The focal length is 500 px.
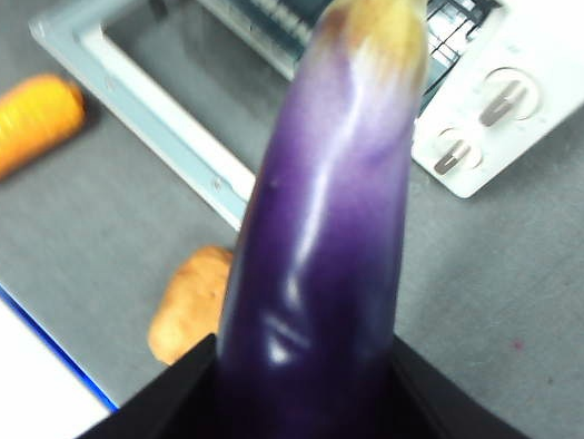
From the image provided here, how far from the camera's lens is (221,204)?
0.424 metres

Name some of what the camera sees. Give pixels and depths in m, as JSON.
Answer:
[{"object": "table", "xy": [531, 296], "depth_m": 0.437}, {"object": "cream oven", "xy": [553, 28], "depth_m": 0.266}, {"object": "eggplant", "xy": [330, 217], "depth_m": 0.091}, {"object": "corn cob", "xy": [8, 133], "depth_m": 0.383}]

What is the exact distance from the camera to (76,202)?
1.340ft

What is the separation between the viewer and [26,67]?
1.453 ft

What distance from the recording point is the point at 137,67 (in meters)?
0.453

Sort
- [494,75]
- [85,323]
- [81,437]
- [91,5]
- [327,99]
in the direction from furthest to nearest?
1. [91,5]
2. [85,323]
3. [494,75]
4. [327,99]
5. [81,437]

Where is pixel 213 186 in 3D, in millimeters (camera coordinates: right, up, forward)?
(-67, 28, 427)

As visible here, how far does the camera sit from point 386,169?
9.5 centimetres

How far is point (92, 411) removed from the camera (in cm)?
36.0

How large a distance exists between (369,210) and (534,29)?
237 millimetres

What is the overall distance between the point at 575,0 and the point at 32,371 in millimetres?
420

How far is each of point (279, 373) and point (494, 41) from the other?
0.901 feet

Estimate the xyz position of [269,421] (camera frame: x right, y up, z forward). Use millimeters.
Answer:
(-4, -35, 87)

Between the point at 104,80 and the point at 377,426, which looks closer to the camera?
the point at 377,426

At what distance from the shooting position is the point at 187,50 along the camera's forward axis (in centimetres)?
47.0

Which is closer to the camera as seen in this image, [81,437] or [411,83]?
[81,437]

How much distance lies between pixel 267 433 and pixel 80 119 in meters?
0.390

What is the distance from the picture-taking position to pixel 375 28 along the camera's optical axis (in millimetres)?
100
